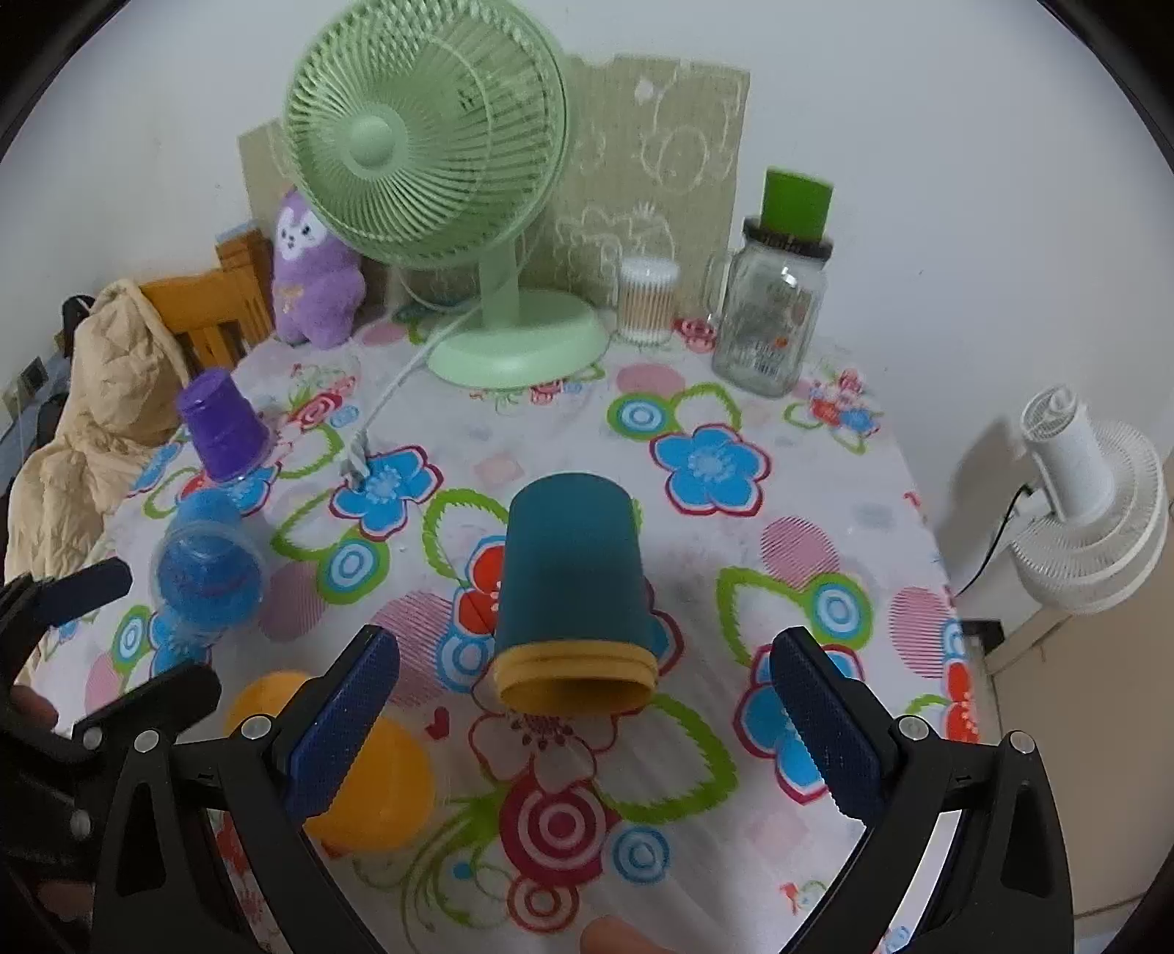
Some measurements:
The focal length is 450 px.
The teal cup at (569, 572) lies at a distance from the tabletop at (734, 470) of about 168 millimeters.
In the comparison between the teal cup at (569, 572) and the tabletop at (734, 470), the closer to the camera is the teal cup.
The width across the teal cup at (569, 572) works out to 64 millimeters.
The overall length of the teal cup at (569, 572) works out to 115 millimeters.
